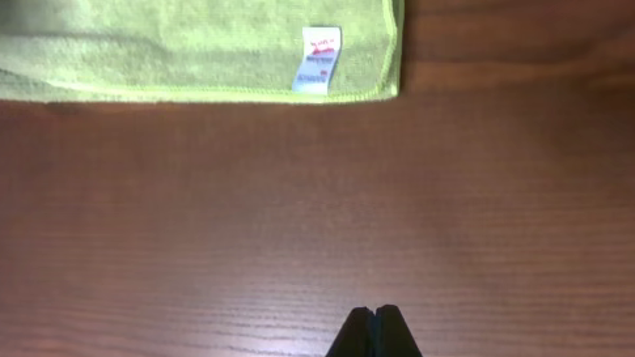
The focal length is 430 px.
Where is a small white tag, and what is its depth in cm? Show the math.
Pixel: (321, 37)
Edges: (311, 93), (324, 27)
Size in pixels = sqrt((324 - 311)**2 + (93 - 27)**2) = 67 px
Actual size ~ 3.9 cm
Depth = focal length * actual size / size in pixels = 430 * 3.9 / 67 = 25.0 cm
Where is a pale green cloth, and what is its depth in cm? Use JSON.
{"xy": [106, 24], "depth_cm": 25.9}
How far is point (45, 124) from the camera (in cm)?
28.5
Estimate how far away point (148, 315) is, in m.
0.26
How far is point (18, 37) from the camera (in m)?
0.26
